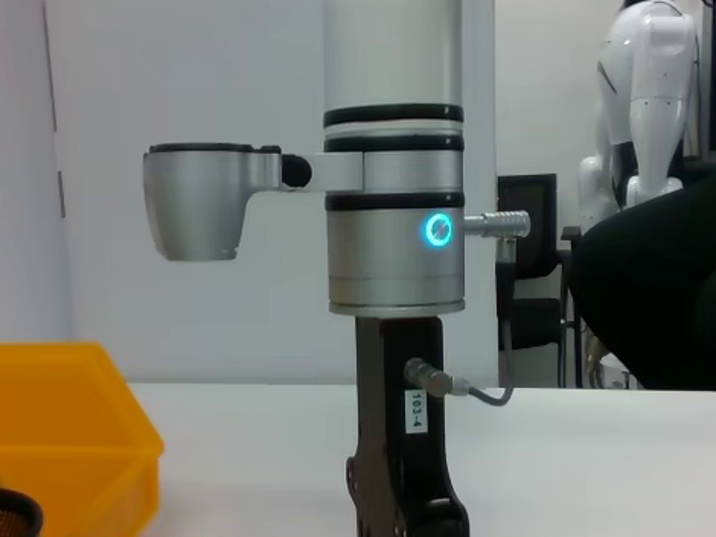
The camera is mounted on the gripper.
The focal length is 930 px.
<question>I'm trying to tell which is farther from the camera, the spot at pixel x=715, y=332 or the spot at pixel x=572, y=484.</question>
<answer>the spot at pixel x=715, y=332</answer>
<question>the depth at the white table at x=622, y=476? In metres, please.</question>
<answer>0.621m</answer>
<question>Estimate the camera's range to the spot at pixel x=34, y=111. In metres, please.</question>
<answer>0.821m</answer>
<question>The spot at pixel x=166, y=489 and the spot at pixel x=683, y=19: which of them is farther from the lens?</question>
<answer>the spot at pixel x=683, y=19</answer>
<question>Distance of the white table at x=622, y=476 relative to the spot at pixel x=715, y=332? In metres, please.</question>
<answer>0.523m</answer>
